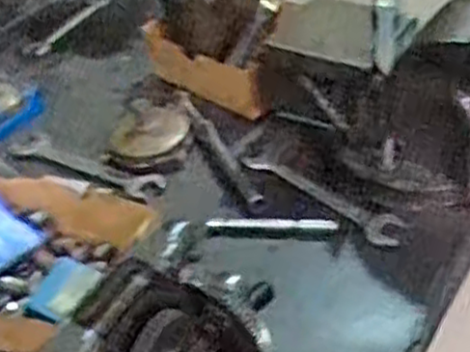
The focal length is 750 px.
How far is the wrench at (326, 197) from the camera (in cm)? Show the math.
Edges: (241, 158), (400, 241)
Physical size across the view ≈ 15.5 cm
Size in the image = √((400 - 241)² + (241 - 158)²) = 179 px
Depth = focal length × physical size / size in the image = 750 × 15.5 / 179 = 64.9 cm
